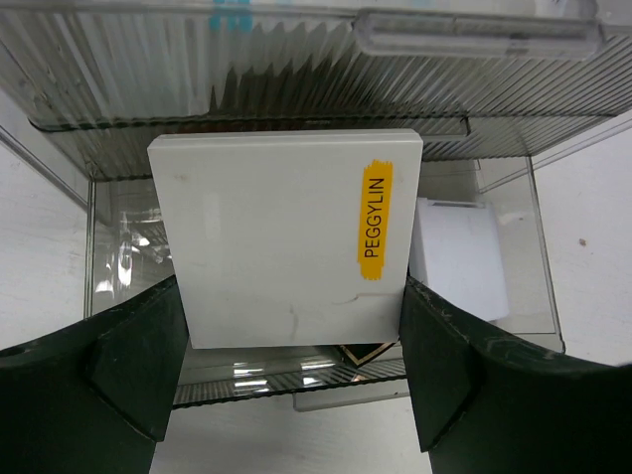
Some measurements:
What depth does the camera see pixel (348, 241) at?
Approximately 112 mm
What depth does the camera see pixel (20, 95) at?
Approximately 100 mm
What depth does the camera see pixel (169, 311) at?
Approximately 106 mm
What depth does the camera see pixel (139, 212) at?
Approximately 219 mm
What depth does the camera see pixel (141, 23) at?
Approximately 85 mm
